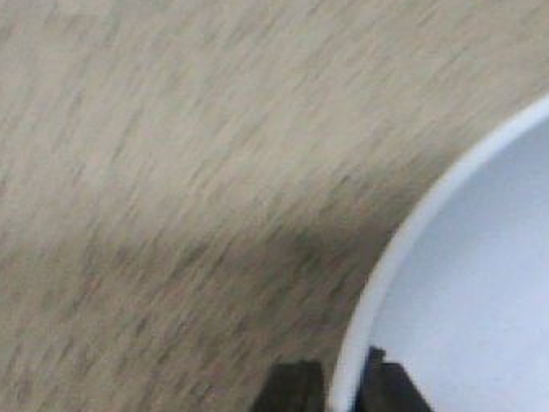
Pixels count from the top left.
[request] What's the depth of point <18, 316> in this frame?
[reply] 201 mm
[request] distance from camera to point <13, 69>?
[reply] 222 mm
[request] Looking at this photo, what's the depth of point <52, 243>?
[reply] 207 mm
